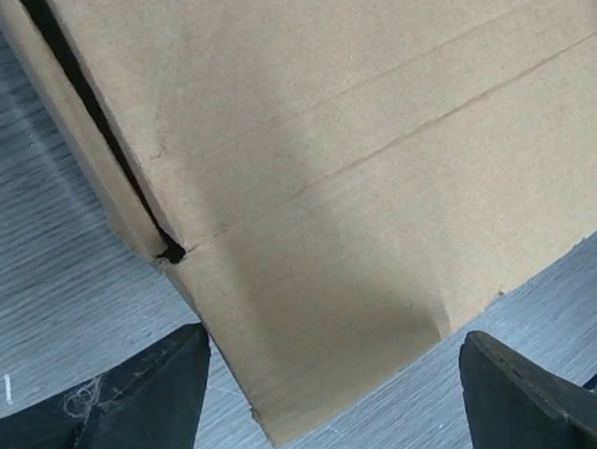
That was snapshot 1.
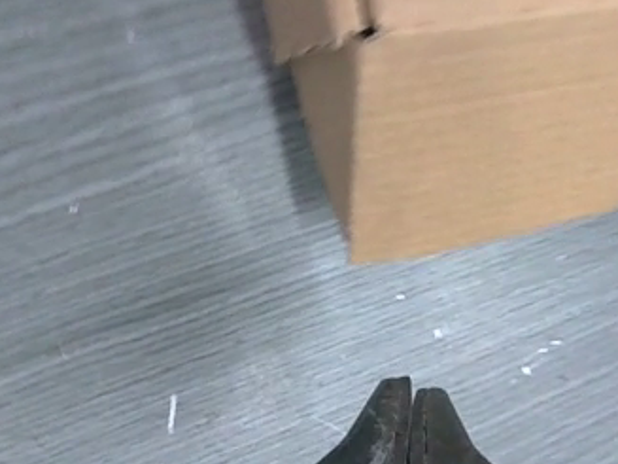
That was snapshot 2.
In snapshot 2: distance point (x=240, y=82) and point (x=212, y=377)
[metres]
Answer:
0.077
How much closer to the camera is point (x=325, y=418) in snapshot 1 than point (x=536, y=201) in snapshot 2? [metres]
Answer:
0.038
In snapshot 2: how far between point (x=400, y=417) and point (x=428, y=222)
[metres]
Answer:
0.061
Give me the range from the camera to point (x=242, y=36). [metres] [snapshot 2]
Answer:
0.191
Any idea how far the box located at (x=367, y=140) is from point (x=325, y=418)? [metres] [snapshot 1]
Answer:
0.070
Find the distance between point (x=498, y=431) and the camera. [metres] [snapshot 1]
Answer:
0.108
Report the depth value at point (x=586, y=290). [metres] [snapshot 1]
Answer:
0.325
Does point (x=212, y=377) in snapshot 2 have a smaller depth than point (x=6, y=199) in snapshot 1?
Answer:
no
